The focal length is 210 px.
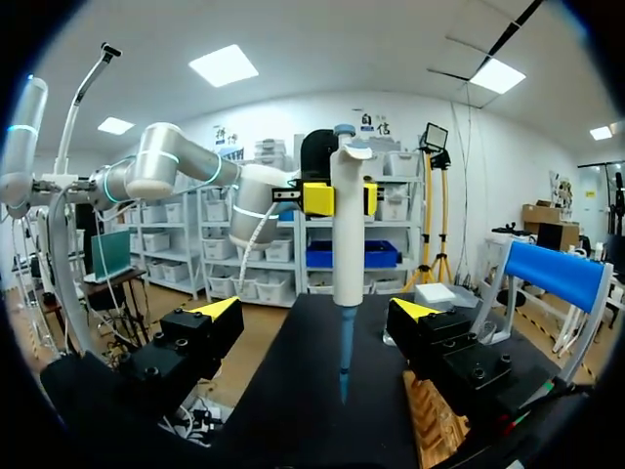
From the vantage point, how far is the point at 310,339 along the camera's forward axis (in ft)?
1.558

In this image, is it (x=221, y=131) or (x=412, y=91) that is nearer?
(x=412, y=91)

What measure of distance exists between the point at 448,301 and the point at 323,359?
0.405 metres

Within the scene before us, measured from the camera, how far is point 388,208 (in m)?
1.786

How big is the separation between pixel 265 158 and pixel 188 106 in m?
1.727

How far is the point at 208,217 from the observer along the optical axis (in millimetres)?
2134

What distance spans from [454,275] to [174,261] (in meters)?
3.975

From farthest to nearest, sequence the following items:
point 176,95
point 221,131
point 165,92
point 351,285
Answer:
point 221,131 → point 176,95 → point 165,92 → point 351,285

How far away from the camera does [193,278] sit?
85.74 inches

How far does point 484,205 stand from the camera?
6.888 feet

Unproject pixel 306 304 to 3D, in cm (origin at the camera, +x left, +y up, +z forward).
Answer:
(3.7, -26.2, 68.3)

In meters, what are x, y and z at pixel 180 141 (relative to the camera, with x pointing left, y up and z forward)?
(0.343, 0.220, 0.400)

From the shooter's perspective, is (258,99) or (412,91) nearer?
(412,91)

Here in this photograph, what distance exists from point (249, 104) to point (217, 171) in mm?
2507

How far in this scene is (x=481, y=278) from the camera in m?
2.171

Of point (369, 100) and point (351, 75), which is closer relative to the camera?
point (351, 75)

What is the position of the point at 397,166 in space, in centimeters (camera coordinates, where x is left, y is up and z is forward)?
(-75.5, 57.9, 176.0)

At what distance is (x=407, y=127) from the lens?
217.2cm

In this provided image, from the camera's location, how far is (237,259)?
2.176 meters

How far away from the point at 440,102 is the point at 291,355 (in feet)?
10.318

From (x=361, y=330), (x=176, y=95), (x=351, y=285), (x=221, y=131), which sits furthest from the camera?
(x=221, y=131)

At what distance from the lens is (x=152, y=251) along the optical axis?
7.550 feet

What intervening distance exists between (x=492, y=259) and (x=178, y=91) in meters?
4.721
